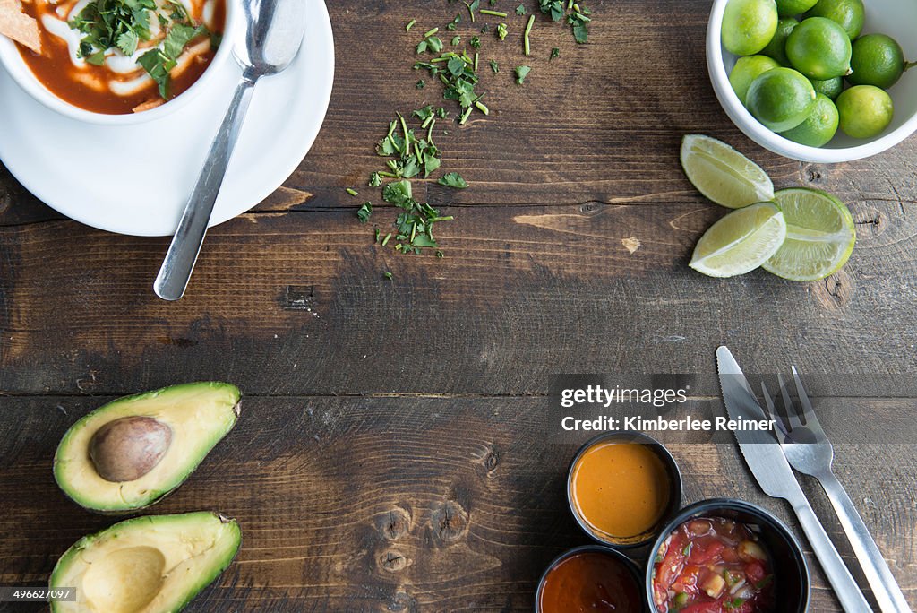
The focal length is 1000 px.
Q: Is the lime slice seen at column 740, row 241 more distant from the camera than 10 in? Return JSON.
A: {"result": true}
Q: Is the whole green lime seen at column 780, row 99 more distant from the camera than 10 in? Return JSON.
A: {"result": true}
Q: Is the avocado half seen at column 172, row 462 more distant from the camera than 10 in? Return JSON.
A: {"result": true}
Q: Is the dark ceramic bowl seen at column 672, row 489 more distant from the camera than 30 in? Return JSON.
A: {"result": false}
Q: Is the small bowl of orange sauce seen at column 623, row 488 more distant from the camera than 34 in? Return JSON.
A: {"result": false}
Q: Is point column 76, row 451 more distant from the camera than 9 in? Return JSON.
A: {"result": true}
